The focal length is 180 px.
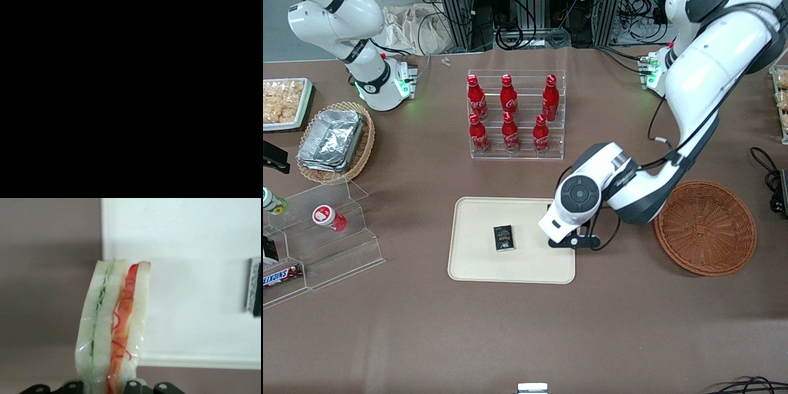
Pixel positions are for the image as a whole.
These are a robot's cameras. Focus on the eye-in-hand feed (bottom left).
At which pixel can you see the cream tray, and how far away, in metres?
[192, 256], 0.235 metres

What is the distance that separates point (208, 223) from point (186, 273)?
0.213 ft

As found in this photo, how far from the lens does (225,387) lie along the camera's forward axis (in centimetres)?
30.2

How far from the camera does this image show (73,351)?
29.0cm

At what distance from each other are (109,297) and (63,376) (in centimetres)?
23.2

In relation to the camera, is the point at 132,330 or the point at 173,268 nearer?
the point at 132,330

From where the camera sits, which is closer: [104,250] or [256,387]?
[104,250]

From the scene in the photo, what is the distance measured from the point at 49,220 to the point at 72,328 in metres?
0.150

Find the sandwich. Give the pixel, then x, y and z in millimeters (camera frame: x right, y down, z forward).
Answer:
[113, 327], at (-12, 23, 134)

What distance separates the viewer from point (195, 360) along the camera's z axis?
0.284m

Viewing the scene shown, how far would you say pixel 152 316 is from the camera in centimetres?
26.3

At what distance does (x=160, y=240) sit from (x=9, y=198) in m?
0.187

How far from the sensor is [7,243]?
0.786 ft

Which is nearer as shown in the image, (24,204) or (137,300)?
(137,300)

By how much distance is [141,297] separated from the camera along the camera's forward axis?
5.86 inches

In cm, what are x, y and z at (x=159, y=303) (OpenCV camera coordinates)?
(4.0, 1.0, 25.7)

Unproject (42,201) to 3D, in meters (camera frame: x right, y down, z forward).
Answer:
(-0.104, -0.112, 0.222)

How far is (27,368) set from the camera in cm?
30.5

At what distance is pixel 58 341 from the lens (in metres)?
0.286
